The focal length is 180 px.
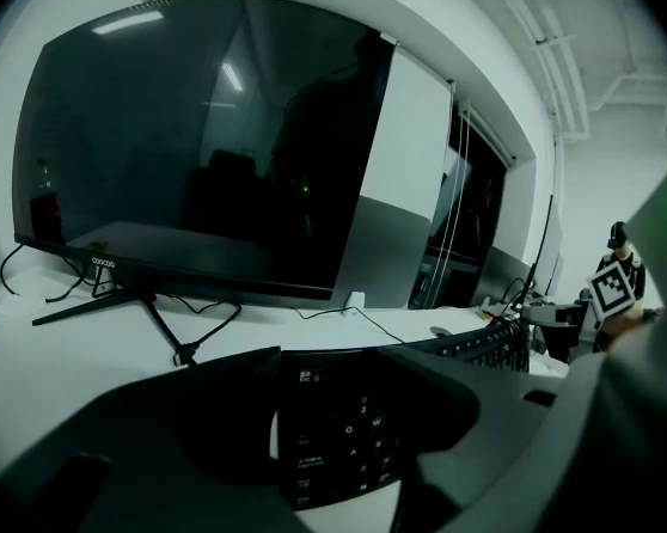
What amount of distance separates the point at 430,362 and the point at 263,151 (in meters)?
0.21

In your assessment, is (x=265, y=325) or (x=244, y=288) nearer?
(x=244, y=288)

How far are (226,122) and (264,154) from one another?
53 mm

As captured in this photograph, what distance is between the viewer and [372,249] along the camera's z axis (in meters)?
0.36

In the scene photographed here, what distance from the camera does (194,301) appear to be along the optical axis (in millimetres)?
292

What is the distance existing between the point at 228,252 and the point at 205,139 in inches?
4.80

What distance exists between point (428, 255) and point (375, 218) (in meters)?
0.68

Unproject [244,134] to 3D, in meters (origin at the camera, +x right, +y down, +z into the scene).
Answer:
(-0.087, -0.129, 0.140)

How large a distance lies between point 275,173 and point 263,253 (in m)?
0.09

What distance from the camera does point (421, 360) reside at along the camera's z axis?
69 mm

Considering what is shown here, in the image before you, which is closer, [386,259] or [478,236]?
[386,259]

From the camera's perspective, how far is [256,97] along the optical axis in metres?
0.13

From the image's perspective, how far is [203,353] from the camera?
7.84 inches

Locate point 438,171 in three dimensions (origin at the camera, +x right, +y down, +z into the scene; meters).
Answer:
(0.429, -0.382, 0.624)

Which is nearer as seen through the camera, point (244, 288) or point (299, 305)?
point (244, 288)

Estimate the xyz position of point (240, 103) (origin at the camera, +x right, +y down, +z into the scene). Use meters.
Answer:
(-0.090, -0.160, 0.126)

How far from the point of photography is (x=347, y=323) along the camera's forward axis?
0.37m

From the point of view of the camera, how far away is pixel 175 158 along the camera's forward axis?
0.13 m

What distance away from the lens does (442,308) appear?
1.831 feet

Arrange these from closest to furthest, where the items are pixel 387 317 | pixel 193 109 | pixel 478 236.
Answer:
pixel 193 109 < pixel 387 317 < pixel 478 236

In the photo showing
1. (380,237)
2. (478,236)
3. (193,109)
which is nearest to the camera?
(193,109)

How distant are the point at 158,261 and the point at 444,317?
0.65 m

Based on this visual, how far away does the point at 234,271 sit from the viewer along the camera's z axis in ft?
0.63
